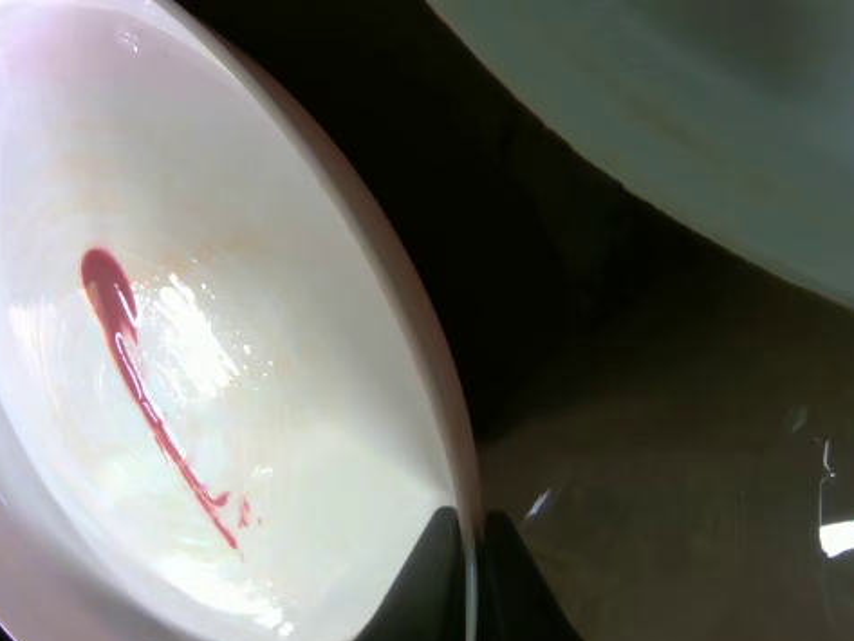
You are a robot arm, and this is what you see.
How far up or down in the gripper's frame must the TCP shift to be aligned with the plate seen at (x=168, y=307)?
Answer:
2.1 cm up
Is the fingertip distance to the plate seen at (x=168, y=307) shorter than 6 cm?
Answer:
No
